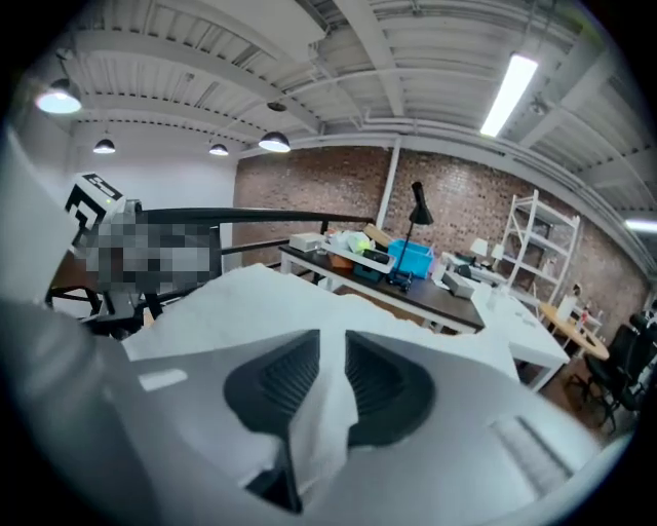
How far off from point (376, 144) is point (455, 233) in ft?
7.041

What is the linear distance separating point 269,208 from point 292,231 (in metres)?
1.186

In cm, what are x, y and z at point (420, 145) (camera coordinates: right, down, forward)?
(155.6, -190.8, 211.0)

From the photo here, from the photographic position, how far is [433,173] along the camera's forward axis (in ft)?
7.010

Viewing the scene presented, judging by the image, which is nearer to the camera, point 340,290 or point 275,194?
point 340,290

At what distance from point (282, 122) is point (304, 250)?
13.236ft

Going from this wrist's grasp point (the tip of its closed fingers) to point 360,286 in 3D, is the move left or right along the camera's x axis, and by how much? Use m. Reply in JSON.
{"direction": "right", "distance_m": 0.156}

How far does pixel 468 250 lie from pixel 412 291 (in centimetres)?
231.7

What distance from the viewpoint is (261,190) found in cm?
442.8

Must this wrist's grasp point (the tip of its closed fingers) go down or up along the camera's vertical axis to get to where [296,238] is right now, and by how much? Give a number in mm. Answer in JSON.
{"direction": "up", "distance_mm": 164}

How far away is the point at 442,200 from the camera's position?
215.0 cm

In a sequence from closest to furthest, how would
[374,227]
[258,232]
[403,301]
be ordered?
[403,301]
[374,227]
[258,232]

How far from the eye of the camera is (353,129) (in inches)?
106.83

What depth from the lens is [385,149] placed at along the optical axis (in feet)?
8.092

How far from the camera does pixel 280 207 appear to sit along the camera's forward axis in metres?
4.076

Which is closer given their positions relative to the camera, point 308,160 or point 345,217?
point 345,217

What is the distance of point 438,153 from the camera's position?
201.3 centimetres

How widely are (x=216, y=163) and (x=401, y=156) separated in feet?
18.897

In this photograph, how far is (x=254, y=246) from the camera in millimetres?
924

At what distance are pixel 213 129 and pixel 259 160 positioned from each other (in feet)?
6.037

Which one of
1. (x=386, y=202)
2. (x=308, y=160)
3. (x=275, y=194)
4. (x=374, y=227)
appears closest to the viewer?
(x=374, y=227)

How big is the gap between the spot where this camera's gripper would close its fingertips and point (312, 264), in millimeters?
784

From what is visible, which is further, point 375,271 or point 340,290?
point 340,290

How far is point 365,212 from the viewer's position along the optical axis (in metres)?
2.895

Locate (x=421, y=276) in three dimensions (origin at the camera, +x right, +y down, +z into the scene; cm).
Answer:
(57.7, 13.4, 89.2)

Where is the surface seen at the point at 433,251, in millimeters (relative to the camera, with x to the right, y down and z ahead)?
(1764, -78, 2352)

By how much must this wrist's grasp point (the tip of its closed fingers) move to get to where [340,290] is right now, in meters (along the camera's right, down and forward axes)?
(0.148, 0.431, 2.032)
